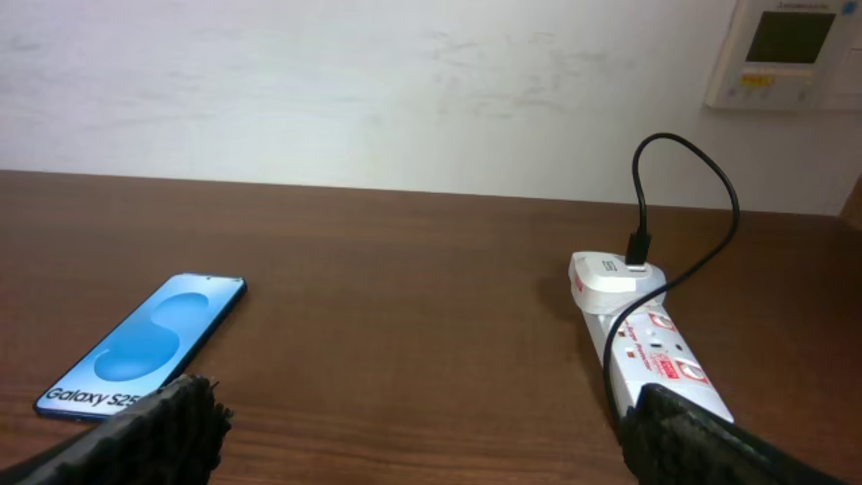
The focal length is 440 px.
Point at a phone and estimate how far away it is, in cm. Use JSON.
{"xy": [142, 356], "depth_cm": 32.0}
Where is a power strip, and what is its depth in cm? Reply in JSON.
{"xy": [653, 357], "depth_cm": 31.4}
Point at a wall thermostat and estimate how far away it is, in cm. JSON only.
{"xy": [788, 35], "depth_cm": 49.8}
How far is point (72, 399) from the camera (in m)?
0.28
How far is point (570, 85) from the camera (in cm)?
55.0
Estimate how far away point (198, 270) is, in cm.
43.4
